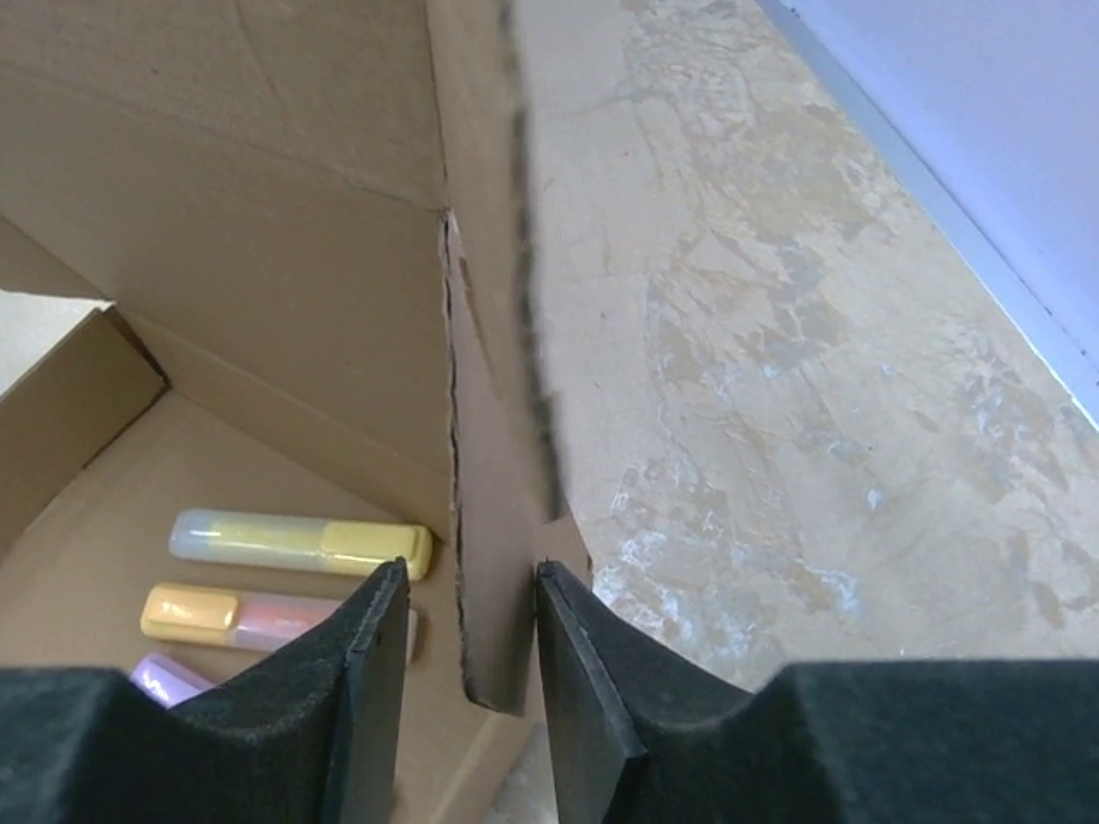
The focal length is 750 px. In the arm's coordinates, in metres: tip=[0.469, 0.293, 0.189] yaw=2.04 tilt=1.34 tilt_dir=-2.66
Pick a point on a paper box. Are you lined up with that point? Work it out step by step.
Paper box: at (213, 162)
Going straight down, the gripper lands at: (473, 554)
Error right in the picture: about -0.042 m
Error up in the picture: about 0.056 m
Picture right, in the arm's axes = (cos(yaw), sin(yaw)) = (cos(2.04), sin(2.04)) = (-0.452, 0.892)
Picture up, in the arm's axes = (-sin(yaw), cos(yaw)) = (-0.892, -0.452)
Move = error right * picture right + error up * picture up = -0.042 * (-0.452, 0.892) + 0.056 * (-0.892, -0.452) = (-0.031, -0.063) m
New position = tip + move = (0.469, 0.293) + (-0.031, -0.063) = (0.438, 0.230) m
Distance to move = sqrt((-0.031)^2 + (-0.063)^2) = 0.070 m
Lined up (within 0.02 m)? 0.070 >= 0.02, so no
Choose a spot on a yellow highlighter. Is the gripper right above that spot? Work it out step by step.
Yellow highlighter: at (279, 541)
Going straight down, the gripper lands at: (473, 554)
Error right in the picture: about -0.098 m
Error up in the picture: about 0.067 m
Picture right, in the arm's axes = (cos(yaw), sin(yaw)) = (cos(2.04), sin(2.04)) = (-0.452, 0.892)
Picture up, in the arm's axes = (-sin(yaw), cos(yaw)) = (-0.892, -0.452)
Move = error right * picture right + error up * picture up = -0.098 * (-0.452, 0.892) + 0.067 * (-0.892, -0.452) = (-0.015, -0.118) m
New position = tip + move = (0.469, 0.293) + (-0.015, -0.118) = (0.454, 0.175) m
Distance to move = sqrt((-0.015)^2 + (-0.118)^2) = 0.119 m
Lined up (within 0.02 m)? 0.119 >= 0.02, so no
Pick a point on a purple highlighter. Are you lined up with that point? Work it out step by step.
Purple highlighter: at (167, 670)
Going straight down, the gripper lands at: (473, 554)
Error right in the picture: about -0.139 m
Error up in the picture: about 0.014 m (as if seen from straight overhead; perspective puts the point's pixel below the landing spot)
Picture right, in the arm's axes = (cos(yaw), sin(yaw)) = (cos(2.04), sin(2.04)) = (-0.452, 0.892)
Picture up, in the arm's axes = (-sin(yaw), cos(yaw)) = (-0.892, -0.452)
Move = error right * picture right + error up * picture up = -0.139 * (-0.452, 0.892) + 0.014 * (-0.892, -0.452) = (0.050, -0.130) m
New position = tip + move = (0.469, 0.293) + (0.050, -0.130) = (0.519, 0.163) m
Distance to move = sqrt(0.050^2 + (-0.130)^2) = 0.139 m
Lined up (within 0.02 m)? 0.139 >= 0.02, so no
